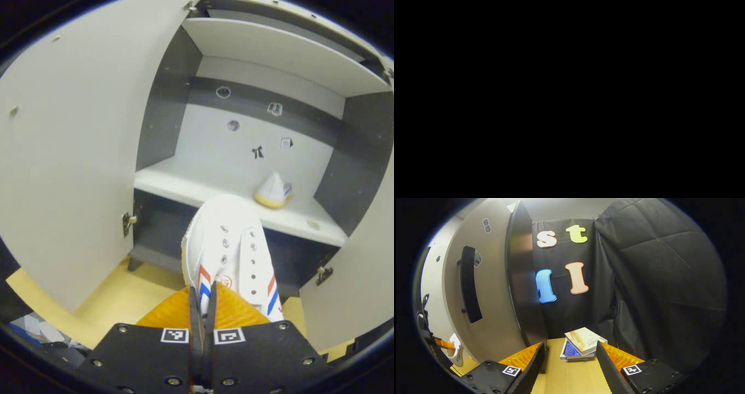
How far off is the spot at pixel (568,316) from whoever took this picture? 88.7 cm or so.
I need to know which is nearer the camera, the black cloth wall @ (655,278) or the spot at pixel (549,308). That would be the black cloth wall @ (655,278).
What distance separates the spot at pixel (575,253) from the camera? Roughly 87.4 cm from the viewpoint.
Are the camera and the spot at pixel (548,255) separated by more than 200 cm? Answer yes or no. no
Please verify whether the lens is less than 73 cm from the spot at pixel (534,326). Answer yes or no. yes
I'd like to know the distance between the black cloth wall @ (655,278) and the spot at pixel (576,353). I'd say 63.9 cm.
